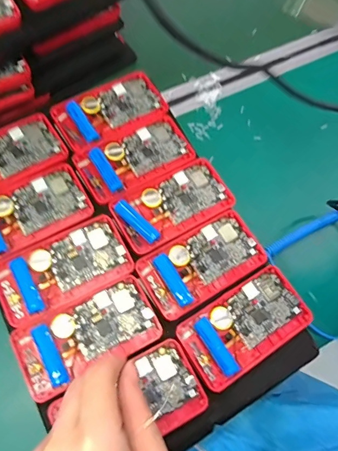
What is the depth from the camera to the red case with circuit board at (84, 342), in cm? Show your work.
Opposite edges: (20, 371), (151, 305)
Real span across the view: about 13.0 cm
Apparent span = sqrt((151 - 20)^2 + (371 - 305)^2) = 147 px
Focal length: about 380 px
Distance = focal length * real span / apparent span = 380 * 13.0 / 147 = 33.6 cm
